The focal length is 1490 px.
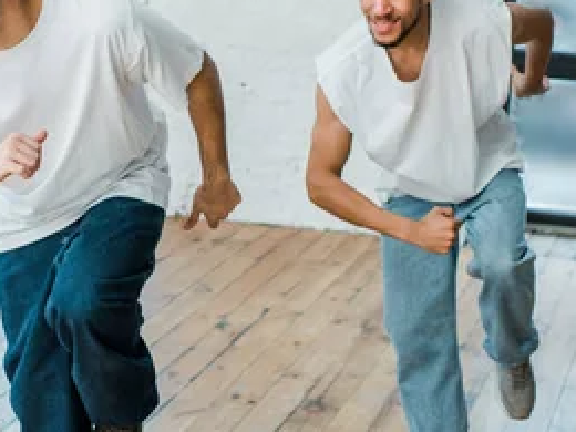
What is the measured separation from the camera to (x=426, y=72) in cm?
330

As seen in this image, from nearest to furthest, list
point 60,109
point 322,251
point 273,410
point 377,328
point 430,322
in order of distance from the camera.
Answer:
point 60,109 → point 430,322 → point 273,410 → point 377,328 → point 322,251

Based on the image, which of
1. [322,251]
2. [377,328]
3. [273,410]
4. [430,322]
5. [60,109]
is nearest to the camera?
[60,109]

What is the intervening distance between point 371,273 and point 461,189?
2241mm

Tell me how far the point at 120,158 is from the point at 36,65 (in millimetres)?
258

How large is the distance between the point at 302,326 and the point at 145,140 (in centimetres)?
199

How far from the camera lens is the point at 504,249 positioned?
3.30 meters

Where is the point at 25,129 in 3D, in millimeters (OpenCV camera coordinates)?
(-522, -172, 2929)

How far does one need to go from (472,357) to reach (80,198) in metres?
2.01

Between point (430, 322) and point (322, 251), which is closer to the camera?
point (430, 322)

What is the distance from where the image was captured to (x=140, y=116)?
9.97 ft

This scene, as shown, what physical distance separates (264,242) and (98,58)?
313cm

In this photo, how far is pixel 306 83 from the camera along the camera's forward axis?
20.0 feet

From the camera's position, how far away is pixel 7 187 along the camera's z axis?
9.92ft

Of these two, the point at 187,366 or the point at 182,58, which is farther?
the point at 187,366

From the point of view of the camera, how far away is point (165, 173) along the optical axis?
311cm

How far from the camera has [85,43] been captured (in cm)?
291

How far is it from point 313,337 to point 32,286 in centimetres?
195

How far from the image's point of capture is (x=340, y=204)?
328 centimetres

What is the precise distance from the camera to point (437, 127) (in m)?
3.33

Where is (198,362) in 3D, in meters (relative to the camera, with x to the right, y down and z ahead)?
(-0.28, 0.45, 4.55)

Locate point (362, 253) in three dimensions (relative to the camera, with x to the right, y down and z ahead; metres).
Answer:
(0.29, 0.15, 5.91)

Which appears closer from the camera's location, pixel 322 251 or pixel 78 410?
pixel 78 410
